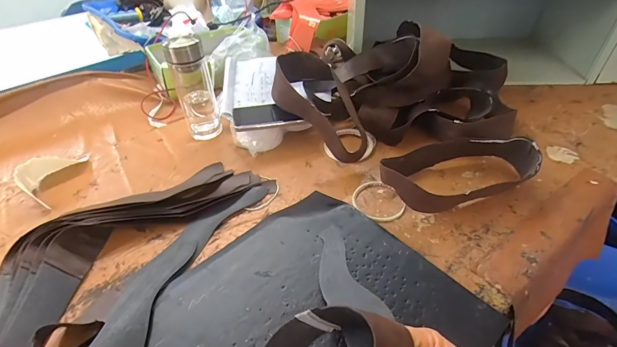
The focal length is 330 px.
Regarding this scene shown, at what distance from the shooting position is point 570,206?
1.682 ft

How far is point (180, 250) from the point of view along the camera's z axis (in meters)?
0.469

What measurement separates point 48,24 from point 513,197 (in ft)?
4.643

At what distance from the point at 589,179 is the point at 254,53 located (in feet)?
2.295

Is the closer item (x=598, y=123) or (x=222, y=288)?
(x=222, y=288)

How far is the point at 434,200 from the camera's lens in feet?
1.619

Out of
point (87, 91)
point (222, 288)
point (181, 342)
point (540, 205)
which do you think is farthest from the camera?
point (87, 91)

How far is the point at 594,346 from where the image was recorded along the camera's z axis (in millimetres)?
931

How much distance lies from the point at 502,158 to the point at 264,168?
42.8 cm

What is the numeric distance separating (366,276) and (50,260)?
1.355 feet

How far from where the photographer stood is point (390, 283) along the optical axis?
41.3 cm

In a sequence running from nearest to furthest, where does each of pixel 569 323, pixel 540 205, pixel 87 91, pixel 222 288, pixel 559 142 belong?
pixel 222 288, pixel 540 205, pixel 559 142, pixel 87 91, pixel 569 323

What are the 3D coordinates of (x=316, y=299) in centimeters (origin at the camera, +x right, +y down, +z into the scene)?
(1.0, 15.2, 40.1)

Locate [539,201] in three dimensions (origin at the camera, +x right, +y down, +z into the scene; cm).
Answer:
(36.6, 4.5, 52.5)

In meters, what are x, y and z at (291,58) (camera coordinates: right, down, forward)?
(-0.033, -0.230, 0.660)

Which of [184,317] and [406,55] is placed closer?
[184,317]

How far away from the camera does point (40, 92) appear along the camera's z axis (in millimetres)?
774

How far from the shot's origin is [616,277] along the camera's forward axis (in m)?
1.043

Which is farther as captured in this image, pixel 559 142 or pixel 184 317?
pixel 559 142

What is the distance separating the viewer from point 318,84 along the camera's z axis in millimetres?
696

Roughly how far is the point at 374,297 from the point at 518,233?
0.910 ft

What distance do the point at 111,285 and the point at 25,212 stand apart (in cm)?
24.4

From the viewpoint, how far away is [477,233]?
1.601ft
